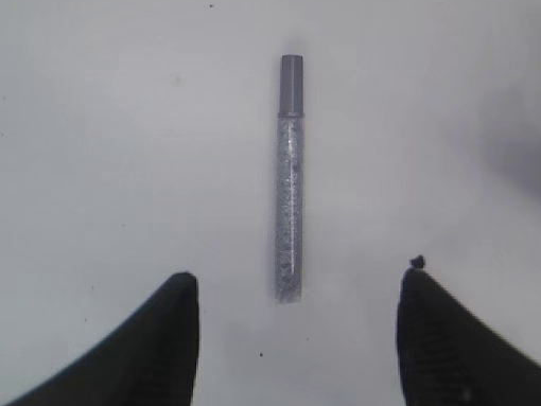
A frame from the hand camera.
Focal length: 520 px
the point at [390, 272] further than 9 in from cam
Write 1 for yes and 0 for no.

1

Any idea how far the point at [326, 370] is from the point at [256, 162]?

approximately 4.7 in

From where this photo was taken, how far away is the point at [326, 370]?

approximately 11.4 in

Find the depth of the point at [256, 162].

approximately 10.9 in

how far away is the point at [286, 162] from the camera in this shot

approximately 10.6 in

